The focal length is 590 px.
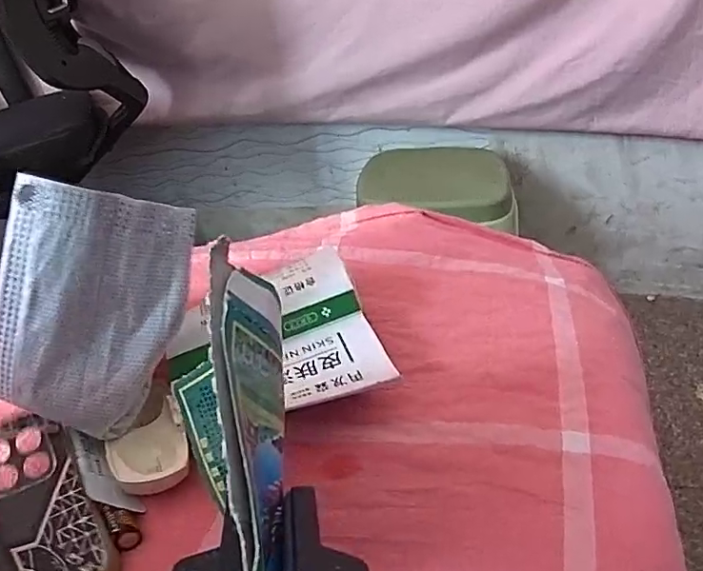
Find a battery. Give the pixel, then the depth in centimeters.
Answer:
(125, 523), 16.2 centimeters

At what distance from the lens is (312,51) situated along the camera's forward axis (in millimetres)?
924

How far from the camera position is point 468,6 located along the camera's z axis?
0.818m

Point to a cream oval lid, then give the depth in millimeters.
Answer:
(149, 457), 177 millimeters

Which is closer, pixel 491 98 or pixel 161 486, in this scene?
pixel 161 486

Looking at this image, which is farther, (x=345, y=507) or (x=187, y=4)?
(x=187, y=4)

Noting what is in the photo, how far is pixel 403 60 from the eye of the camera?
2.945 ft

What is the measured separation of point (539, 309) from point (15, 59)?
3.825ft

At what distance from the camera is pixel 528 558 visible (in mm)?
136

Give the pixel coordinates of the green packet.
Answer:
[244,414]

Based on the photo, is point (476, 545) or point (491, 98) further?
point (491, 98)

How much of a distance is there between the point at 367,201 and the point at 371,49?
275 millimetres

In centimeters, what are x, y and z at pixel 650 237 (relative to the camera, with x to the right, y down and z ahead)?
(55.7, -10.3, 98.8)

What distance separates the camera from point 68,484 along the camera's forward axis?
0.171 metres

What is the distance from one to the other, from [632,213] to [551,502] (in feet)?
3.155

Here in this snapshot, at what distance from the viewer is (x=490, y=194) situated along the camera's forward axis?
80.4 centimetres

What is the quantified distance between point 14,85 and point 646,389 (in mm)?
1220

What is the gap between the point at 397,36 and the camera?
0.878m

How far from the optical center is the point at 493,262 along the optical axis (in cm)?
26.4

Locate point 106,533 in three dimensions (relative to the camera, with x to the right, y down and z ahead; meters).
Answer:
(-0.075, 0.076, 0.157)
